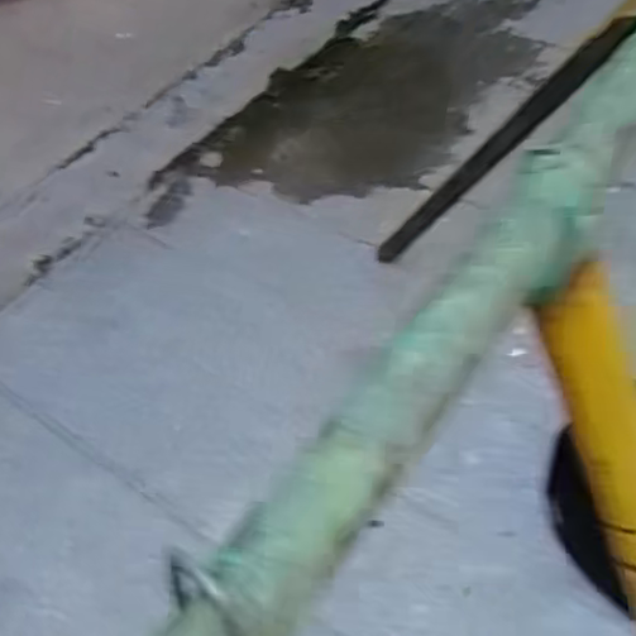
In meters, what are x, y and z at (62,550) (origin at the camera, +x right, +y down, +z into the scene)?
(-0.490, 0.440, 1.554)

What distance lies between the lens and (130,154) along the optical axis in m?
2.27

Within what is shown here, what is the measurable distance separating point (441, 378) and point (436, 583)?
1.18 m

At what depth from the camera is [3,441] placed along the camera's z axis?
1694 millimetres

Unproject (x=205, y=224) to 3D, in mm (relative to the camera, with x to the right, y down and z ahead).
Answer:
(-302, -248, 2153)

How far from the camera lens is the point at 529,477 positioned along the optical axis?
5.694 ft

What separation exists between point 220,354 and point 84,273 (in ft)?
1.40

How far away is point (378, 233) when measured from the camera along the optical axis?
215.0cm

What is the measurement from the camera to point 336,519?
1.400ft

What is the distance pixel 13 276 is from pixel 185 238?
0.45 meters

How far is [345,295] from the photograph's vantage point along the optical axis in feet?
6.56

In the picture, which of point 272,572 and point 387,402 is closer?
point 272,572

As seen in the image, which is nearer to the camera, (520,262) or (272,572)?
(272,572)

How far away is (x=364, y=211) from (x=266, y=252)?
301mm

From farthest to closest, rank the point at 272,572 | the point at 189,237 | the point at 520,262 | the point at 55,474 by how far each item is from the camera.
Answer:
the point at 189,237 → the point at 55,474 → the point at 520,262 → the point at 272,572

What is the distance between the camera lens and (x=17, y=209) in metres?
2.13

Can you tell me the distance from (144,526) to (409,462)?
1235mm

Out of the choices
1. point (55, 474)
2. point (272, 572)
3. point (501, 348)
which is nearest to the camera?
point (272, 572)

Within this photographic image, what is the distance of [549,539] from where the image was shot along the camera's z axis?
1.65 m

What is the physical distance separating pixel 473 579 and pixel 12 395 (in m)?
1.00

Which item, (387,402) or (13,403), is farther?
(13,403)

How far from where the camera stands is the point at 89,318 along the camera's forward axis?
75.64 inches

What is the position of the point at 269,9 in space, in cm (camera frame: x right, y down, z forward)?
(-16.7, -101.9, 269.6)
